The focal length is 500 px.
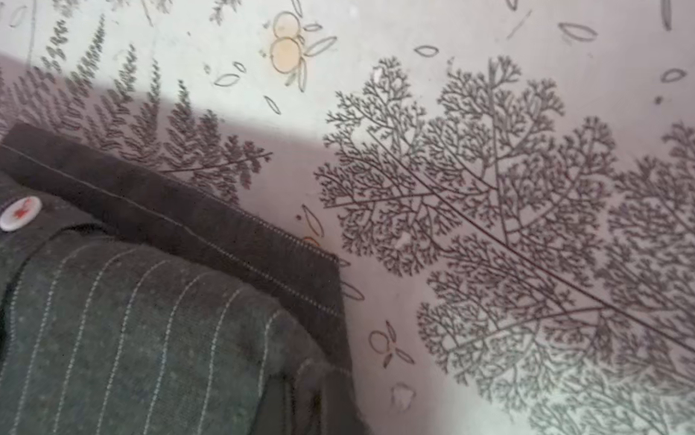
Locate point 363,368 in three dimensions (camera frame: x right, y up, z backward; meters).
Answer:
(0.003, -0.037, -0.146)

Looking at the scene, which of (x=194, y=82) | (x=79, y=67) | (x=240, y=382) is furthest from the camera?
(x=79, y=67)

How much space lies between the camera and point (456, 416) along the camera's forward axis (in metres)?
0.137

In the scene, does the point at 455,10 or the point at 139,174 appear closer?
the point at 455,10

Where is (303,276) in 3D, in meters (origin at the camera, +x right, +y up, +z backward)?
(-0.013, -0.014, -0.143)

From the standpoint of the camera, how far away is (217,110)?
0.497 ft

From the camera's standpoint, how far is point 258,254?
0.147 m

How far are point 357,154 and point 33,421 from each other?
0.100 meters

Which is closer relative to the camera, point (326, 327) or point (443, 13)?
point (443, 13)

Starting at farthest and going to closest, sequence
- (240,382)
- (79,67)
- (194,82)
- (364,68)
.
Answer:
(79,67)
(194,82)
(364,68)
(240,382)

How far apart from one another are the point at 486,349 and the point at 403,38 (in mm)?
74

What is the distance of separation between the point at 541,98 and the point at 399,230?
0.046 meters

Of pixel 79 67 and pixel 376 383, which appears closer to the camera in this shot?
pixel 376 383

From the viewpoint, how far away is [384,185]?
13.4 cm

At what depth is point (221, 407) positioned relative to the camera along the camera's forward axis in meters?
0.106

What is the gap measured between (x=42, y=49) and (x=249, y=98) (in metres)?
0.101

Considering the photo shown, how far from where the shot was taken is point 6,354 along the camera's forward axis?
12.6 centimetres

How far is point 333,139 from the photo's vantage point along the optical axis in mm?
137

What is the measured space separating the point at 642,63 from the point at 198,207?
0.403 feet

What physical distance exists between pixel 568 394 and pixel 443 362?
0.028 meters

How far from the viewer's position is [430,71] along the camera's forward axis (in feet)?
0.403

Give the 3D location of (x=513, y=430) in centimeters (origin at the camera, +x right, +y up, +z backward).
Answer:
(3.8, -4.5, -13.2)

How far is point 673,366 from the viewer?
0.378ft
